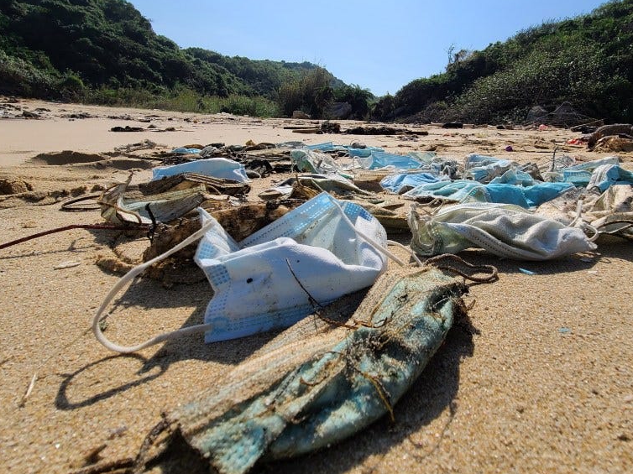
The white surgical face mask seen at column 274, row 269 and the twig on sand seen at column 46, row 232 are 24.9 centimetres apart.
